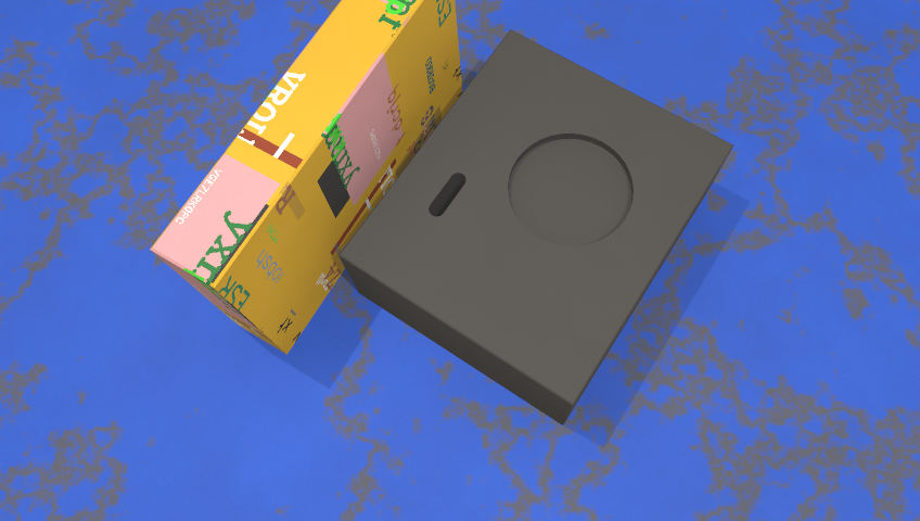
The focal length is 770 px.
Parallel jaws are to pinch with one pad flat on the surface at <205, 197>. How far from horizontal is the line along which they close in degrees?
around 90°

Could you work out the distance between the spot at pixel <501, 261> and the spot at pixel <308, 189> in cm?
around 6.6 cm

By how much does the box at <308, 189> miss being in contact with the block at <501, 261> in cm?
around 1.0 cm

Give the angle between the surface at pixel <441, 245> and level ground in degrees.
around 0°

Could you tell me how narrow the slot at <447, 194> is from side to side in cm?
around 0.6 cm

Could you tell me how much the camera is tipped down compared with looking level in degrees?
around 69°

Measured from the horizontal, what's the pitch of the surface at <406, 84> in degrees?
around 90°

